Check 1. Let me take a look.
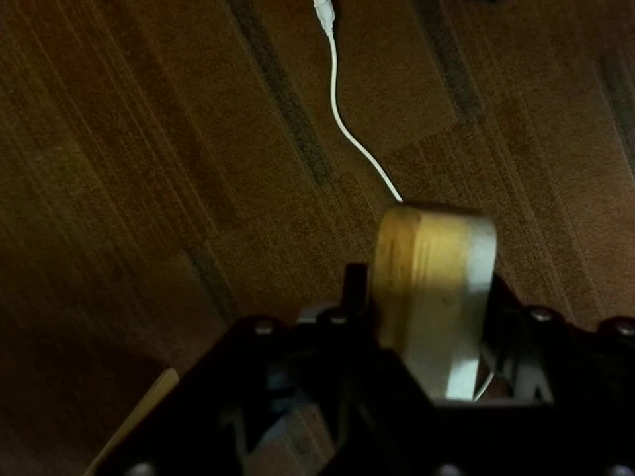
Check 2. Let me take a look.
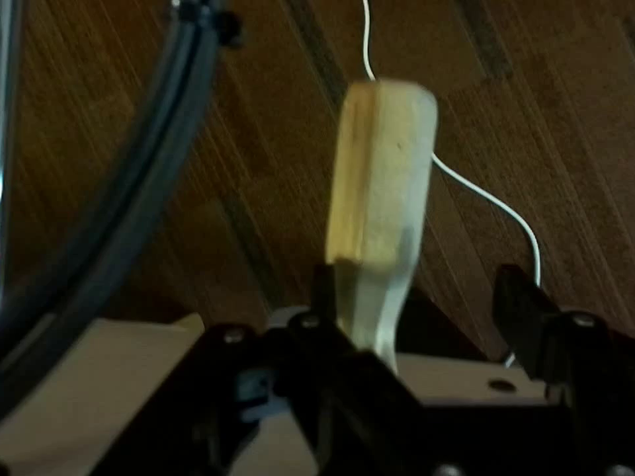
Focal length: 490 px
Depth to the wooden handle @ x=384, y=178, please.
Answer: about 6.7in
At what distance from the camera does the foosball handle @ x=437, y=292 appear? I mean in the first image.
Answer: about 5.5in
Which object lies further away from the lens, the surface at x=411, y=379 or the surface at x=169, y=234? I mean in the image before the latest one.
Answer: the surface at x=169, y=234
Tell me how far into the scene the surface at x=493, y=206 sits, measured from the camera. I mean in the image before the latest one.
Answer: about 40.2in
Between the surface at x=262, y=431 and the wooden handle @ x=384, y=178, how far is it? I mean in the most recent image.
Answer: about 6.7in
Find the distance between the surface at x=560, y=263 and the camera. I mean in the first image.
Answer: about 41.3in
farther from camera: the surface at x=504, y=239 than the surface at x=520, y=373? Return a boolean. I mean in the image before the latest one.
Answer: true
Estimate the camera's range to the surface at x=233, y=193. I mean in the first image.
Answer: about 39.2in
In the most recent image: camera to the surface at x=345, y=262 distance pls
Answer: about 7.0in
